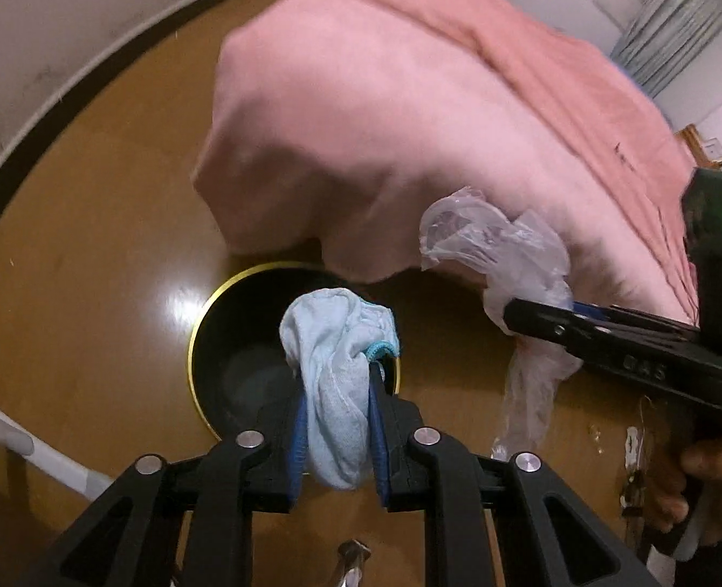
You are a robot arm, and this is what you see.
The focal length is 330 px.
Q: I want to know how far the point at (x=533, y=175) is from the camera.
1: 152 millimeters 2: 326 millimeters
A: 2
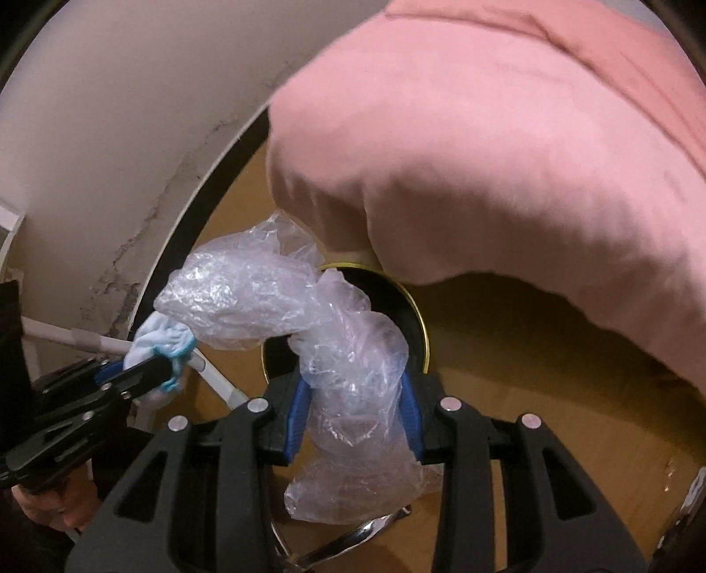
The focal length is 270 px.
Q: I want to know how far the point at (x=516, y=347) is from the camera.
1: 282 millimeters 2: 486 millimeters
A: 2
